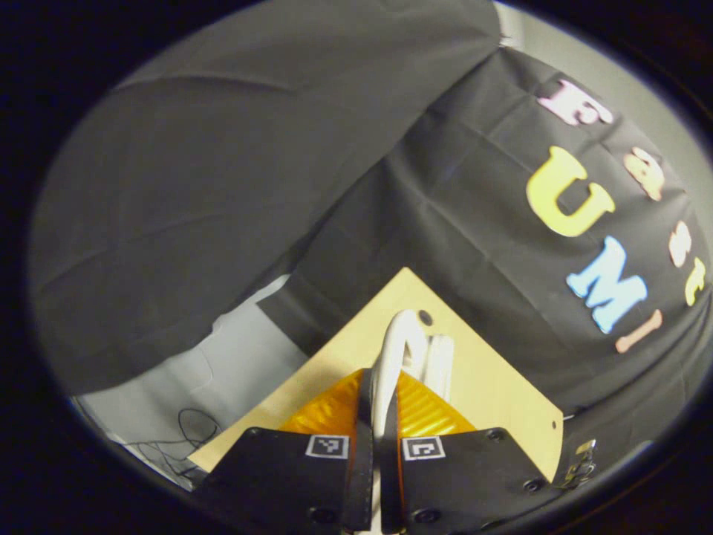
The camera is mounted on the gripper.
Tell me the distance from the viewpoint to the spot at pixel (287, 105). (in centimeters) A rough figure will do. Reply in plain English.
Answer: The range from the camera to the spot at pixel (287, 105) is 43 cm.
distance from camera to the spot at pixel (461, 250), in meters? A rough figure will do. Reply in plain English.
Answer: The spot at pixel (461, 250) is at a depth of 0.95 m.
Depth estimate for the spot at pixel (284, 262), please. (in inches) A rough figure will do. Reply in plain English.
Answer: The spot at pixel (284, 262) is at a depth of 49 in.
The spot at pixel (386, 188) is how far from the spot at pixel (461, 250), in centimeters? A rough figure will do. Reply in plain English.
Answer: The real-world distance between the spot at pixel (461, 250) and the spot at pixel (386, 188) is approximately 47 cm.
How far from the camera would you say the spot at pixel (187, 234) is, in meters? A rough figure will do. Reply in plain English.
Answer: Along the camera's viewing axis, the spot at pixel (187, 234) is 0.53 m out.
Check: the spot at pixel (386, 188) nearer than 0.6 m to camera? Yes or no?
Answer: No.
